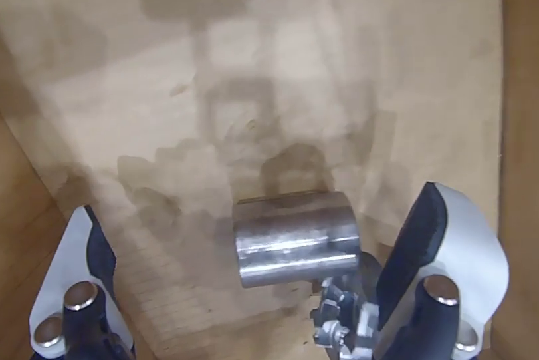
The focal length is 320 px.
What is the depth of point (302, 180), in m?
0.161
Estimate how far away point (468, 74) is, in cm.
14.6
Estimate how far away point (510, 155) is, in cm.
15.0
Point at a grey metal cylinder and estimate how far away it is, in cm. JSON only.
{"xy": [290, 238], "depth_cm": 13.3}
